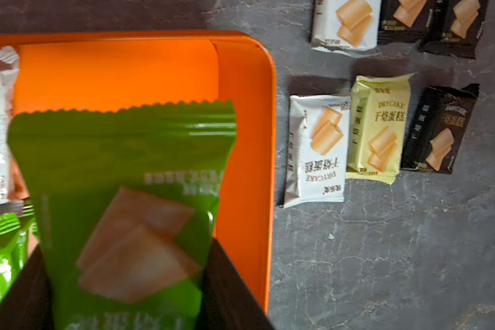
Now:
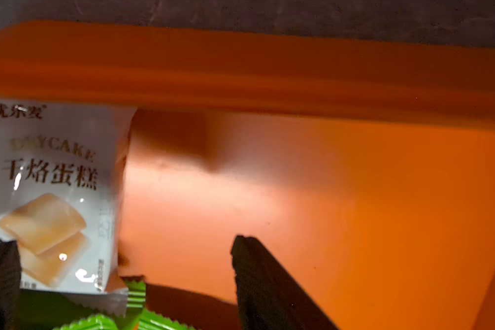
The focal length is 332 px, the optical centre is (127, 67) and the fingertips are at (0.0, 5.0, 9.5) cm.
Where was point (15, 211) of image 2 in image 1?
out of view
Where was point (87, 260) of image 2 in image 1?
out of view
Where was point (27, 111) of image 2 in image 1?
out of view
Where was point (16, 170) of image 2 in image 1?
out of view
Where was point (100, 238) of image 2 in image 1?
[0, 161]
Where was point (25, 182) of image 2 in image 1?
out of view
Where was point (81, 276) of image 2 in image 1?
out of view
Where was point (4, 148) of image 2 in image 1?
out of view
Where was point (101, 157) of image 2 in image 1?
out of view
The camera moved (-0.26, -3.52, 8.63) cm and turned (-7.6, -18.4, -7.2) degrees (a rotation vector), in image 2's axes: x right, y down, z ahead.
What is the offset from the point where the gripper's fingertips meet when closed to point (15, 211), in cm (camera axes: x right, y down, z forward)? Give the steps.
Match in image 1: out of view, so can't triangulate
Depth ≈ 10.7 cm
Right of the camera ≈ -3.6 cm
Down from the camera ≈ 4.3 cm
From the fingertips = (right, down, depth) − fingertips = (-3.6, 4.3, 10.7) − (0.0, 5.0, 9.5) = (-3.6, -0.7, 1.2) cm
Would the fingertips close on that exact spot? maybe
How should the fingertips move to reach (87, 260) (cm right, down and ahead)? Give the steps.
Match in image 1: out of view, so can't triangulate
Depth ≈ 10.9 cm
Right of the camera ≈ -1.3 cm
Down from the camera ≈ 5.9 cm
From the fingertips = (right, down, depth) − fingertips = (-1.3, 5.9, 10.9) − (0.0, 5.0, 9.5) = (-1.3, 0.9, 1.4) cm
Would the fingertips close on that exact spot? maybe
